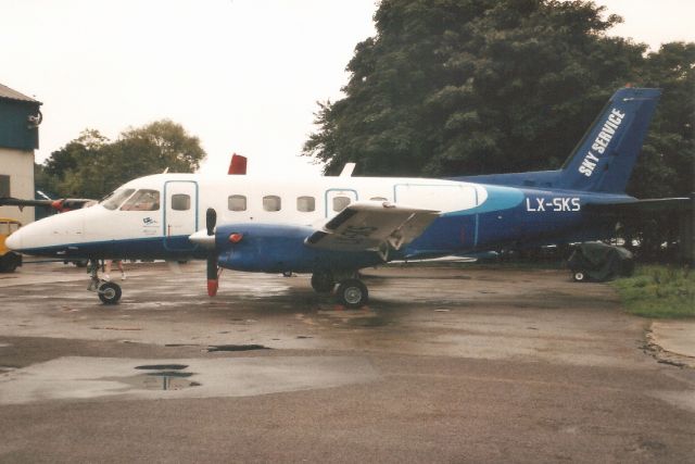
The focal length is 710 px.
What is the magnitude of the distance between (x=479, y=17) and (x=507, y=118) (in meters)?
5.51

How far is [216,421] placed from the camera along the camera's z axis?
6.06 meters

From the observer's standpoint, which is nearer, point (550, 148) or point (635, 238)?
point (550, 148)

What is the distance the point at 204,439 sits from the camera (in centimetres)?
553

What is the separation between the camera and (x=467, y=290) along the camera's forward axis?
20500mm

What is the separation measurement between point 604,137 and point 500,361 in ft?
38.8

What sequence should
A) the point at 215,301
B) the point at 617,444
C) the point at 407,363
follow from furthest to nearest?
1. the point at 215,301
2. the point at 407,363
3. the point at 617,444

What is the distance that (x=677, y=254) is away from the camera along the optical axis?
128ft

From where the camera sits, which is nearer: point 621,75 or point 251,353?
point 251,353

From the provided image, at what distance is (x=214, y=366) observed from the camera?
860cm

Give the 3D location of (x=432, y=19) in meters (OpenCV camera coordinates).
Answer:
(4.10, -10.24, 33.91)

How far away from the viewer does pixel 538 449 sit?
5367 mm

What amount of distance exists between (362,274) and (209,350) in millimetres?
18128

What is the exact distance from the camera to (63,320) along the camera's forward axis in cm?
1323

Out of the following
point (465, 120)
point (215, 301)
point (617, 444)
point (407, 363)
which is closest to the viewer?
point (617, 444)

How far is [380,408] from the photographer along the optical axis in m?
6.61

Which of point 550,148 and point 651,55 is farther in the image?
point 651,55

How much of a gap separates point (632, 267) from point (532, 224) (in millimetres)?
7710

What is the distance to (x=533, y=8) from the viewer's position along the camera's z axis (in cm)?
3453

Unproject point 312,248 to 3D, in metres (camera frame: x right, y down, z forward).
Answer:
(-0.77, 0.35, 15.31)

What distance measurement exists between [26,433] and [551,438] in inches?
166

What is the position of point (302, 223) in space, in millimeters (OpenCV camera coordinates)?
(-1090, -210, 17047)

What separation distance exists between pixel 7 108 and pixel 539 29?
32811 mm
